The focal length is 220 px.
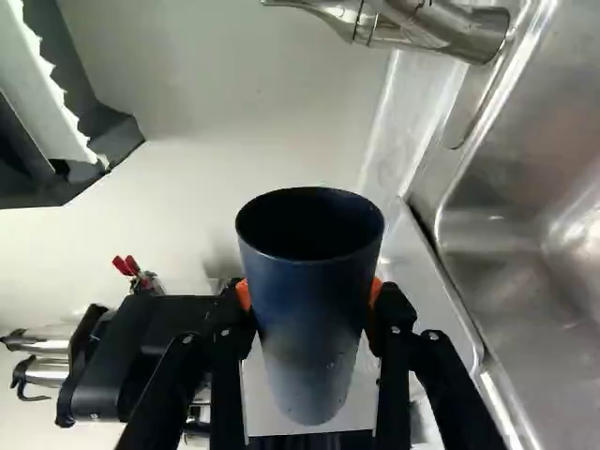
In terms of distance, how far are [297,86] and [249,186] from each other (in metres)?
0.22

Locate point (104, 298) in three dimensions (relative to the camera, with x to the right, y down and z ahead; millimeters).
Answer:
(-751, 240, 816)

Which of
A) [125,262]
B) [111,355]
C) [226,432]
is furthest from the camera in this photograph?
[125,262]

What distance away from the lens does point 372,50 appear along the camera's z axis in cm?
34.1

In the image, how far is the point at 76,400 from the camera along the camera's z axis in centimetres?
37.9

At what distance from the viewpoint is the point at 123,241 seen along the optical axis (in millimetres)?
615

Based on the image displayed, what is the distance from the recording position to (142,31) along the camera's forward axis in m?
0.31

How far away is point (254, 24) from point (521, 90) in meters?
0.35

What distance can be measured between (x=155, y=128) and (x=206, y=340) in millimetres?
445

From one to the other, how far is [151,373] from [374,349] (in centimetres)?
53.2

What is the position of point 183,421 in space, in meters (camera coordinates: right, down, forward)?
(-0.058, 0.087, 0.102)

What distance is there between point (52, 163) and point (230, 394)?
348 mm

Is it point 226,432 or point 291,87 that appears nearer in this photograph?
point 226,432

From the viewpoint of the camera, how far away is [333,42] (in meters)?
0.33

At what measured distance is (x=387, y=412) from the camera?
3.39 inches

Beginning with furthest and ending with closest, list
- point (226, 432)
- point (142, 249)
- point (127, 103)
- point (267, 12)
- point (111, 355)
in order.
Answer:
point (142, 249) → point (111, 355) → point (127, 103) → point (267, 12) → point (226, 432)

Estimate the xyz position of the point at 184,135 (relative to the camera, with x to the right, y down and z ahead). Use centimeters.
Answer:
(-23.4, -18.5, 42.1)

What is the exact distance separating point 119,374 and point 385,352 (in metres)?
0.53

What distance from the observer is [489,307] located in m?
0.31

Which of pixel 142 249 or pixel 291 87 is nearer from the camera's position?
pixel 291 87

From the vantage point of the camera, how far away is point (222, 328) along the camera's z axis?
12.0 centimetres

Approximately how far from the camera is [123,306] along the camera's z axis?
50.5cm

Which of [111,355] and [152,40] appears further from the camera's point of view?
[111,355]
